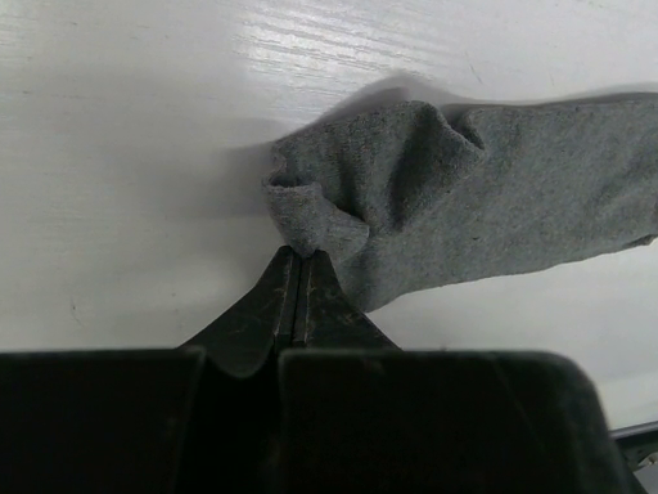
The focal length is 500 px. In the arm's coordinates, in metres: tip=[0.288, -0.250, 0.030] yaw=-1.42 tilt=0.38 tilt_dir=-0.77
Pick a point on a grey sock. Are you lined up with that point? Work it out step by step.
Grey sock: pixel (415, 201)
Going straight down, the gripper lands at: (297, 241)
Gap right in the image ≈ 0.040 m
Gap up in the image ≈ 0.005 m
Image right, in the arm's axes = (cos(yaw), sin(yaw)) = (cos(-1.42), sin(-1.42)) = (0.150, -0.989)
Image up, in the arm's axes = (-sin(yaw), cos(yaw)) = (0.989, 0.150)
Move = gap right × image right + gap up × image up = 0.040 × (0.150, -0.989) + 0.005 × (0.989, 0.150) = (0.011, -0.039) m
Target = tip + move = (0.288, -0.250) + (0.011, -0.039) = (0.299, -0.289) m
Distance to move = √(0.011² + (-0.039)²) = 0.041 m
Lined up (within 0.02 m)? 0.041 ≥ 0.02, so no
